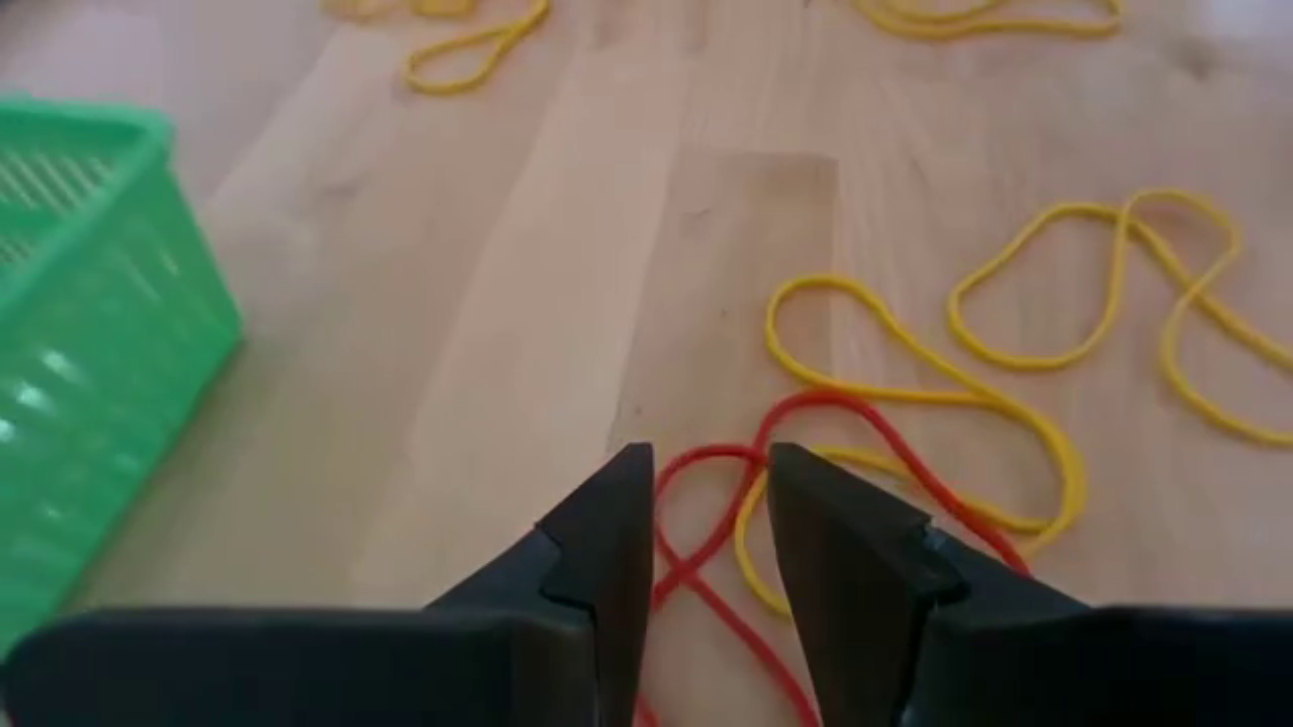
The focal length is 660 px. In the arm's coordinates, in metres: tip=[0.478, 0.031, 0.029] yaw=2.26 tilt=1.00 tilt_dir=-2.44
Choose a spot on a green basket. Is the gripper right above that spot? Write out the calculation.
Green basket: pixel (118, 316)
Spot straight below the gripper: (706, 549)
Gap right in the image ≈ -0.113 m
Gap up in the image ≈ 0.034 m
Image right, in the arm's axes = (cos(yaw), sin(yaw)) = (cos(2.26), sin(2.26)) = (-0.636, 0.772)
Image up, in the arm's axes = (-sin(yaw), cos(yaw)) = (-0.772, -0.636)
Move = gap right × image right + gap up × image up = -0.113 × (-0.636, 0.772) + 0.034 × (-0.772, -0.636) = (0.046, -0.109) m
Target = tip + move = (0.478, 0.031) + (0.046, -0.109) = (0.524, -0.078) m
Distance to move = √(0.046² + (-0.109)²) = 0.118 m
Lined up (within 0.02 m)? 0.118 ≥ 0.02, so no
